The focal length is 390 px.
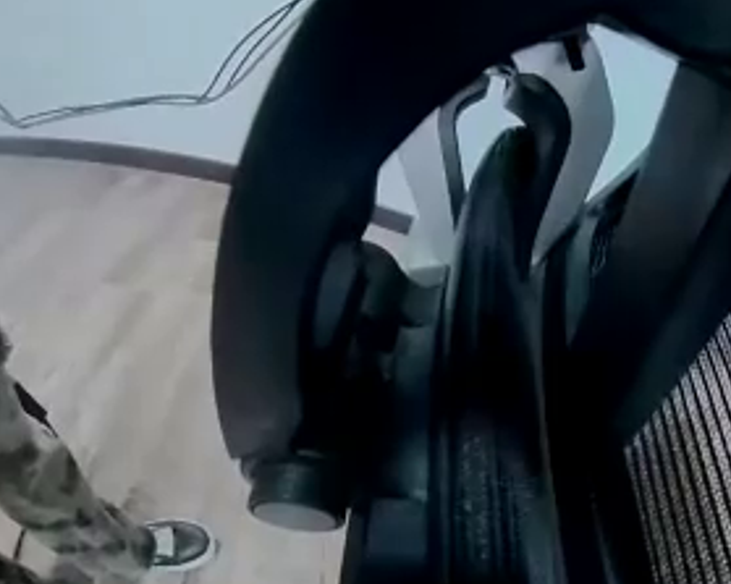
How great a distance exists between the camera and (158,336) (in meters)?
1.194

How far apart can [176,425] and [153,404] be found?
95 mm

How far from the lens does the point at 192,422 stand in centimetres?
99.9

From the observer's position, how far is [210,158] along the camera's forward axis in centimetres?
182.2

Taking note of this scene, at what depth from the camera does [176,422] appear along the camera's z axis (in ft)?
3.253

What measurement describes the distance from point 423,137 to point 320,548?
0.901 metres

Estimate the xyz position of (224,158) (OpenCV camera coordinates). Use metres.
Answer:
(-0.606, -0.580, 1.814)

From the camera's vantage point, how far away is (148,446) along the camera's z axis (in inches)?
36.59

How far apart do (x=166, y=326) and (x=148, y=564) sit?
70.1cm

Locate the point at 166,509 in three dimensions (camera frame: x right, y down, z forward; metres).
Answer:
(-0.483, 0.449, 0.816)

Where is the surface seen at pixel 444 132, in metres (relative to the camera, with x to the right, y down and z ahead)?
(0.031, -0.072, 0.180)

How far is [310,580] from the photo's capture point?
74.2 centimetres

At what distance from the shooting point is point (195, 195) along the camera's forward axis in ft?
5.864

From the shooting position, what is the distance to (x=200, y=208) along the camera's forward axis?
5.646ft

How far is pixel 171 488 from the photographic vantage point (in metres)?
0.859
